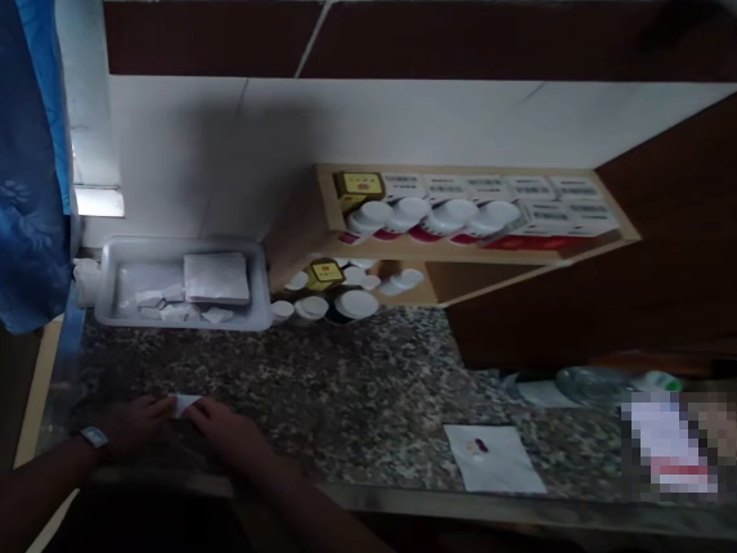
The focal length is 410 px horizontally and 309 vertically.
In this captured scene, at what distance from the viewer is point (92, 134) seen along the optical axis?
17.05 inches

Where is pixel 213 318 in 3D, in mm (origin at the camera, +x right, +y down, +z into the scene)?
(-219, 96, 650)

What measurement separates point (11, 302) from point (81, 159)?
36.9 centimetres

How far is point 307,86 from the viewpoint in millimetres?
387

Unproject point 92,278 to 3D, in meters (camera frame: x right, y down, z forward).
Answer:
(-0.401, 0.011, 0.564)

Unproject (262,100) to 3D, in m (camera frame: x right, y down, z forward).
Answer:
(-0.083, -0.219, 0.384)

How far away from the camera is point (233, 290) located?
655 millimetres

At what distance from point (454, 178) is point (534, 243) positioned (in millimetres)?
134

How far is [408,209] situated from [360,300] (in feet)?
0.74

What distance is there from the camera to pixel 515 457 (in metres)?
0.76

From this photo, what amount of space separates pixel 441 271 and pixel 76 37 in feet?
2.33

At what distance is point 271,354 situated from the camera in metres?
0.67

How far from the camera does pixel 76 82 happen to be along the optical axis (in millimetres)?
353

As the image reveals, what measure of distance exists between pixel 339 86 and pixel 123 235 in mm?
409

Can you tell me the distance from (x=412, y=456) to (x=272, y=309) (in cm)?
31.7

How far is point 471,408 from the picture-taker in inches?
30.57

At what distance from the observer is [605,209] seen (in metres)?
0.61

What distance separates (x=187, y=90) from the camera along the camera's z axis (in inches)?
13.38
